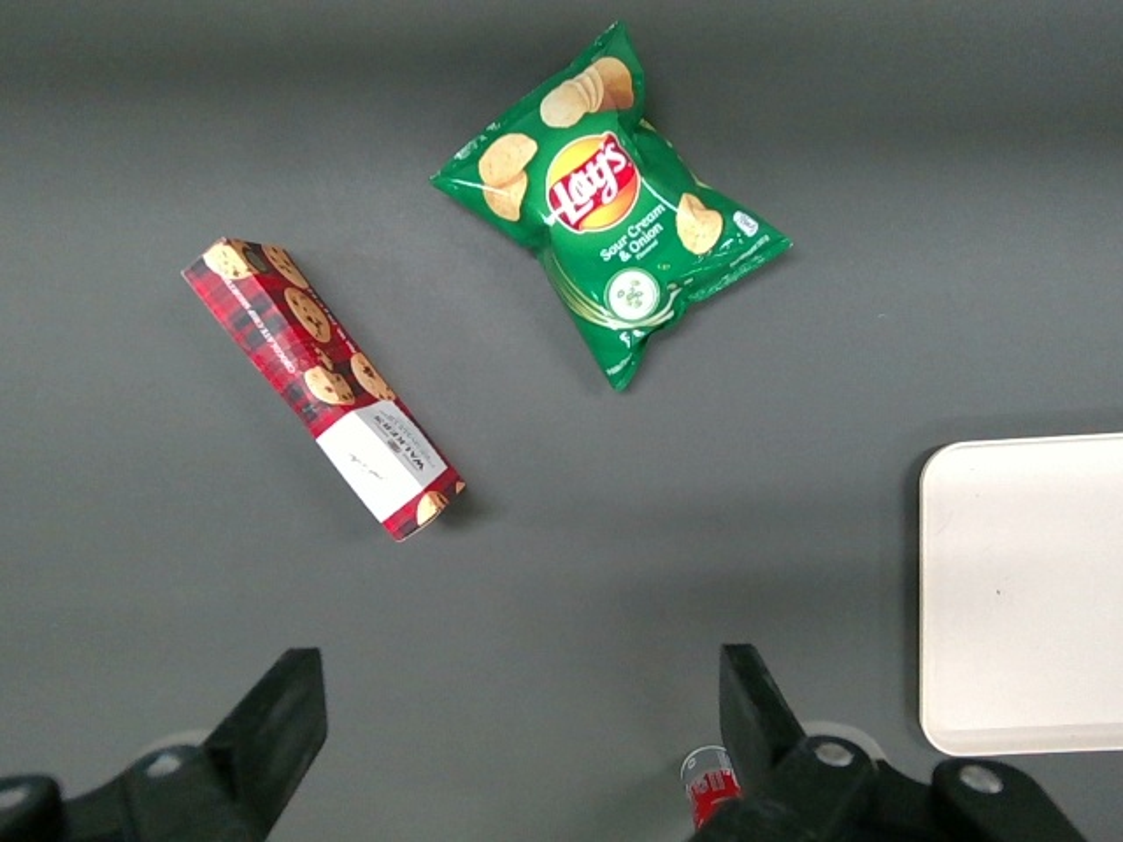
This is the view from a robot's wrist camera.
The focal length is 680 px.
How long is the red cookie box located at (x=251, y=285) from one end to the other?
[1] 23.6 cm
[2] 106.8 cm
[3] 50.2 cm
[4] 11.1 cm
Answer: 1
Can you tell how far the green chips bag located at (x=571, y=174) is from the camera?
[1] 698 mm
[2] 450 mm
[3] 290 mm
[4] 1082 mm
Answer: 2
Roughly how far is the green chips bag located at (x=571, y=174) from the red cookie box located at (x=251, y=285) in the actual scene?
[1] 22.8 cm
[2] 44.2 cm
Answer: 1
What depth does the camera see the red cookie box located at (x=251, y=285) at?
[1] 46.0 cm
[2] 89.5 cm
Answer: 1
